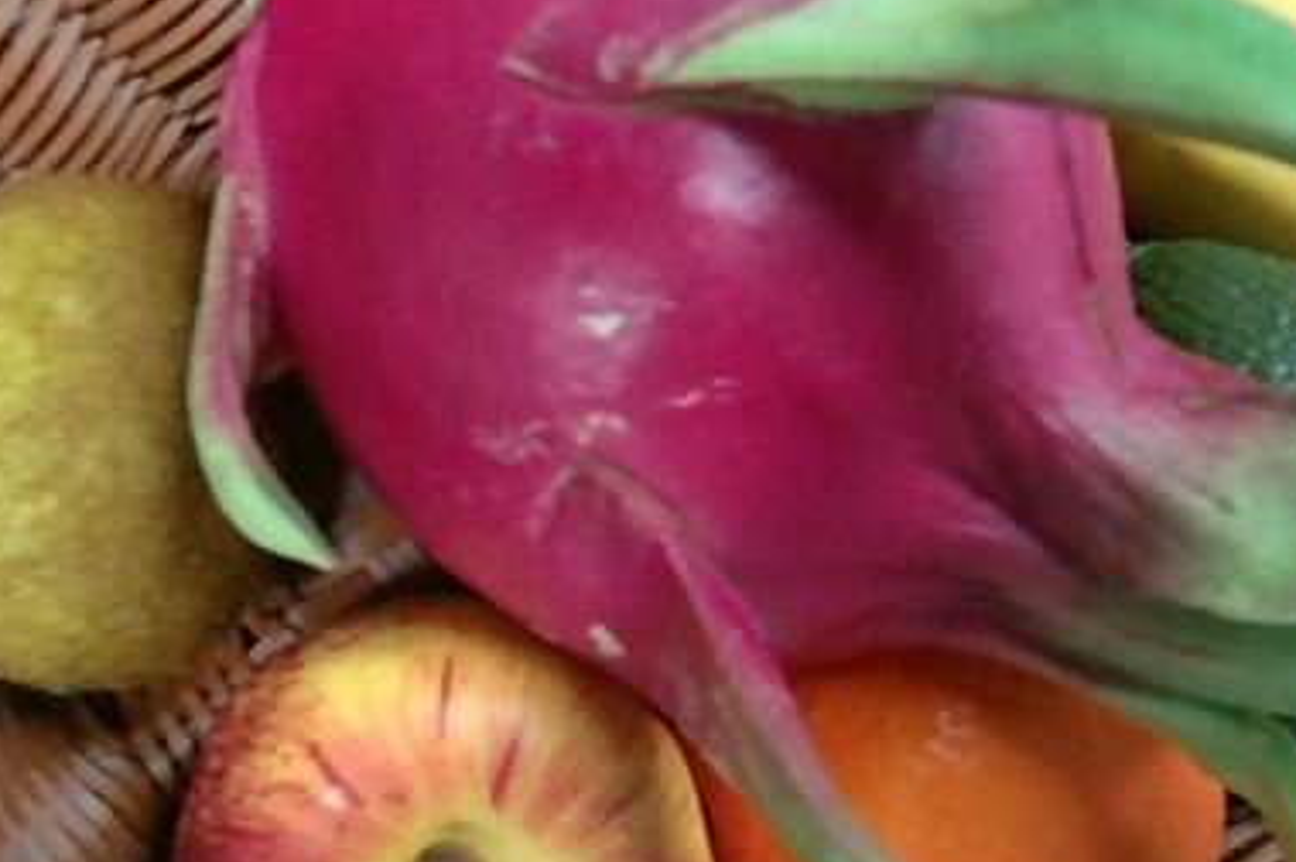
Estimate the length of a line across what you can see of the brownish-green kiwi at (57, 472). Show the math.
Real size: about 6.5 cm
Edges: (4, 185), (98, 689)
Size in pixels = sqrt((98 - 4)^2 + (689 - 185)^2) = 513 px
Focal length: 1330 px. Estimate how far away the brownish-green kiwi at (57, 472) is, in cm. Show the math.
Depth = focal length * real size / size in pixels = 1330 * 6.5 / 513 = 16.9 cm
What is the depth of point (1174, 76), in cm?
9.5
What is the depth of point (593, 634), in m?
0.15
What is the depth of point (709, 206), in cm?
12.3
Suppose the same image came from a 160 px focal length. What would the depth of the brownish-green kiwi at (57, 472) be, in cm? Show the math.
Depth = focal length * real size / size in pixels = 160 * 6.5 / 513 = 2.0 cm
